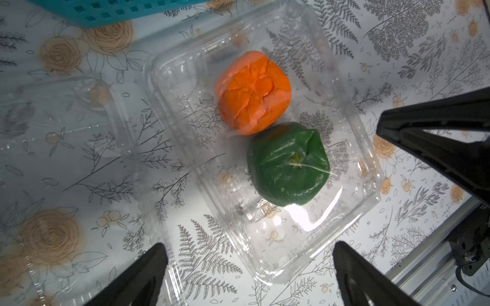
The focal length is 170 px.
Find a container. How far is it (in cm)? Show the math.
Location: (278, 237)
Edges: (217, 27), (323, 248)
Size in pixels = √((323 − 217)² + (248 − 27)²) = 245 px
Physical size ≈ 25.7 cm
Depth = focal length × physical size / size in pixels = 170 × 25.7 / 245 = 17.8 cm
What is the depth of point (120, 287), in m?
0.07
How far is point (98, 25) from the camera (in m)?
0.14
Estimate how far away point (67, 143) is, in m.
0.14
